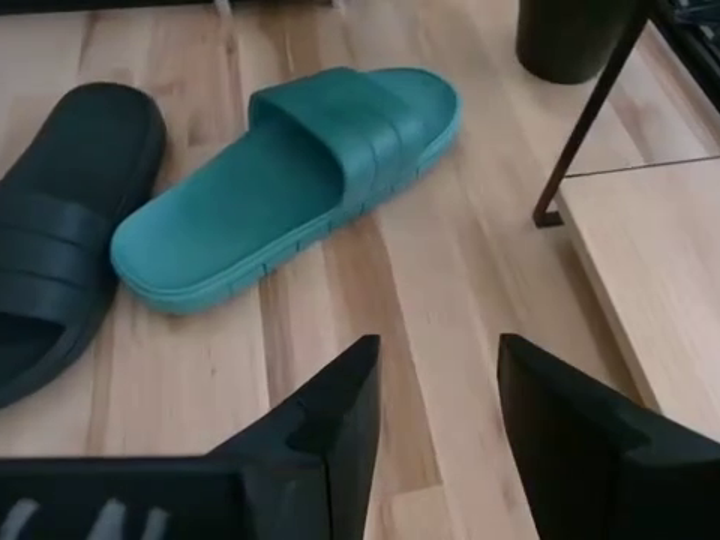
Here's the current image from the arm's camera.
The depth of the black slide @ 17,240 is 268 millimeters.
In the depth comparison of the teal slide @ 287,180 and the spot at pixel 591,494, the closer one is the spot at pixel 591,494.
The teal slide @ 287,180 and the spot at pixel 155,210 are 82 millimeters apart.
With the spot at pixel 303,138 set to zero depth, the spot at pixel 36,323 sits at -50 millimeters.
